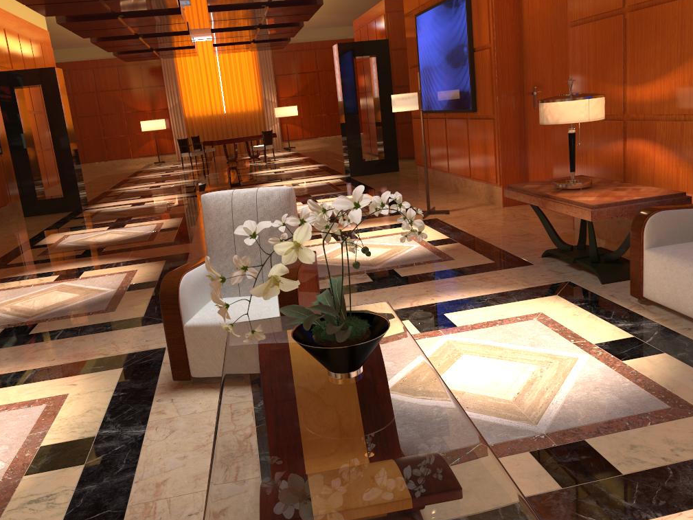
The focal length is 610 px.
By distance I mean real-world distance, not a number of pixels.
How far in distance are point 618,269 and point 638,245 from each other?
66 centimetres

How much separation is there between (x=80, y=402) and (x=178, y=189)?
32.7 ft

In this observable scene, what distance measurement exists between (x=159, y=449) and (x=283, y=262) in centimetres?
128

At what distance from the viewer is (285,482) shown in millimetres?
1523

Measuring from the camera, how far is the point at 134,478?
8.19ft

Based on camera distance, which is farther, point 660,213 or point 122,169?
point 122,169

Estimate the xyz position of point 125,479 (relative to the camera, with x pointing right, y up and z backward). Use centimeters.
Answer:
(-89, -88, -249)

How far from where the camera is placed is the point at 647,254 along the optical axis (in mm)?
3613

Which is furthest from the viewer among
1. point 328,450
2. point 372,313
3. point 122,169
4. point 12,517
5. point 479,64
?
point 122,169

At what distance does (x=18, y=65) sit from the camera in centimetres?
1204

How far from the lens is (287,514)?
140 cm

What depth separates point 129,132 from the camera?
21.5 meters

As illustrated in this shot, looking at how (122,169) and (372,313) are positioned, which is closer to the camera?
(372,313)

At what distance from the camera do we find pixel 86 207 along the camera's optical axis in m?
11.2

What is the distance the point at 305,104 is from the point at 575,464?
2139cm

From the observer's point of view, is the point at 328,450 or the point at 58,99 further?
the point at 58,99

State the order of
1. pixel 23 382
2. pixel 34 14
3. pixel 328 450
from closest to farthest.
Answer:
pixel 328 450 → pixel 23 382 → pixel 34 14

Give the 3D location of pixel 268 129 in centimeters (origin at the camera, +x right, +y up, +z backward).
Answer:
(-289, 483, -2233)

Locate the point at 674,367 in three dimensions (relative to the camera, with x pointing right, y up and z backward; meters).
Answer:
(1.57, -0.51, -2.94)

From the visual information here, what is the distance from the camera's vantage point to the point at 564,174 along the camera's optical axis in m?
6.41

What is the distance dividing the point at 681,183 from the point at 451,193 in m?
4.50

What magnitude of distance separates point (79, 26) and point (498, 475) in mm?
12084

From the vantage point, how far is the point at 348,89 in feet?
37.1
